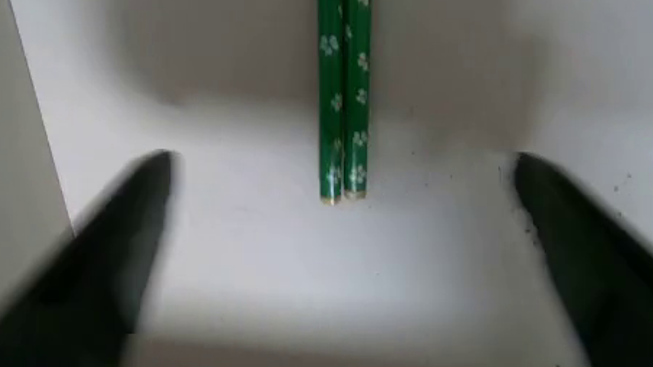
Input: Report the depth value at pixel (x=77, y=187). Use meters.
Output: 0.167 meters.
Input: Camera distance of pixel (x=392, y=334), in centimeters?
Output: 19.2 centimeters.
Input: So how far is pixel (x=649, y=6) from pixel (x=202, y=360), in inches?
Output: 8.1 inches.
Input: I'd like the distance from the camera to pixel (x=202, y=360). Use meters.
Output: 0.204 meters.
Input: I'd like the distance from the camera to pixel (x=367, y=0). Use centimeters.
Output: 13.5 centimeters.
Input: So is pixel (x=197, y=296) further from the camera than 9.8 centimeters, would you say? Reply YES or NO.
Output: YES.
